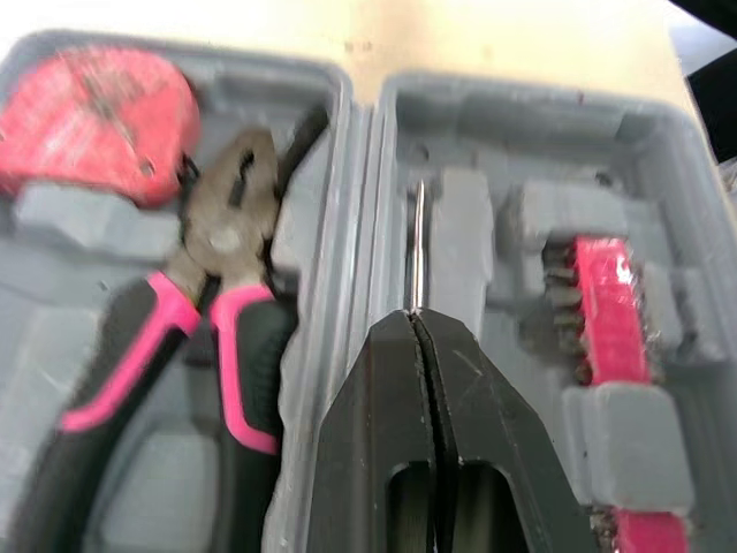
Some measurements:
which is nearer, pixel 53,368 or pixel 486,113
Tell me briefly.
Looks like pixel 53,368.
Range to pixel 152,295? Tell me briefly.
Estimated at 4.7 inches.
When you look at this photo, can you tell me which of the two, pixel 108,383 or pixel 516,152, is positioned farther away from the camera that took it? Tell me briefly.
It would be pixel 516,152.
Less than 2 inches between the lens and pixel 589,418? Write 1 for yes and 0 for no.
0
What is the Euclidean distance between pixel 108,383 and pixel 53,368? Tell me briefly.
My estimate is 0.8 inches.
Distance of pixel 192,463 from the lens? Tell me briefly.
4.3 inches from the camera.
Find the distance between pixel 486,113 and pixel 192,463. Tell me briefly.
Close to 5.6 inches.
So how far is pixel 589,418 from pixel 516,152? Tell me briefly.
I get 3.8 inches.
